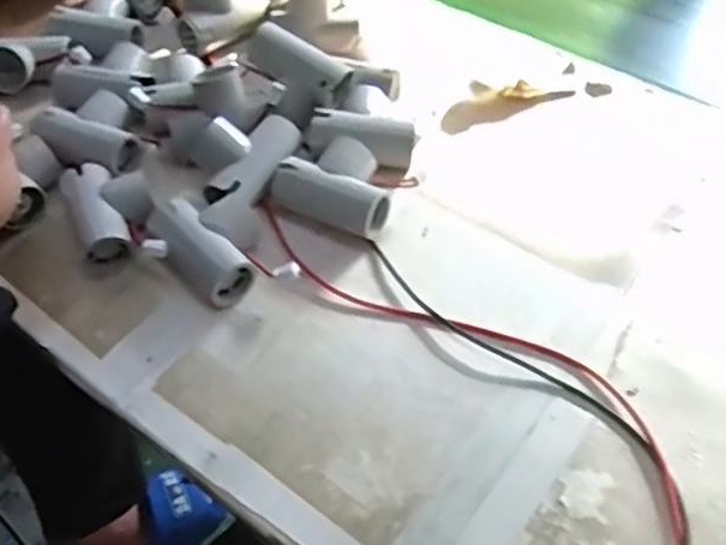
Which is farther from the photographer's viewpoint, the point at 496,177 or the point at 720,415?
the point at 496,177

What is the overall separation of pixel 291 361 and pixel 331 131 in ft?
0.566

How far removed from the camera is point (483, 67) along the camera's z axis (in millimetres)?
608

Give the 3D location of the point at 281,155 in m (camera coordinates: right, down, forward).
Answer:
(-0.056, -0.080, 0.514)

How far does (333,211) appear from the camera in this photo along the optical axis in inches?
19.56

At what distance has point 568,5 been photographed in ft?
2.345

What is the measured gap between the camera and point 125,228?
494 mm

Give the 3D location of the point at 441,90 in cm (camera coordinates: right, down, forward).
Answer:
(6.1, -14.2, 58.7)

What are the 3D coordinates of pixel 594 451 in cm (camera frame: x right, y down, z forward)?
(12.2, 9.4, 39.9)

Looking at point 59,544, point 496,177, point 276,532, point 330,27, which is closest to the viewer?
point 276,532

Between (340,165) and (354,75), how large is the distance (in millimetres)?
87

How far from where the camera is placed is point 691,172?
0.534 metres

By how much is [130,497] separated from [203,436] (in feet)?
2.306

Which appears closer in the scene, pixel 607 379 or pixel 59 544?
pixel 607 379

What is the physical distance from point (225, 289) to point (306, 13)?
27.0 centimetres

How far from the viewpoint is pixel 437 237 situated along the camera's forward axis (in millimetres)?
503

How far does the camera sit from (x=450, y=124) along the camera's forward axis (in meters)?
0.570

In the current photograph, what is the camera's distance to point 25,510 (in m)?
1.195

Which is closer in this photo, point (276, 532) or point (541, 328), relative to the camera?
point (276, 532)

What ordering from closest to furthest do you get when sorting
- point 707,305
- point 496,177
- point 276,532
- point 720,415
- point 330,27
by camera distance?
point 276,532 → point 720,415 → point 707,305 → point 496,177 → point 330,27

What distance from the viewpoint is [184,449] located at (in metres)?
0.406

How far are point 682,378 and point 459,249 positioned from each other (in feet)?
0.509

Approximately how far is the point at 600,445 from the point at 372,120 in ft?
0.871
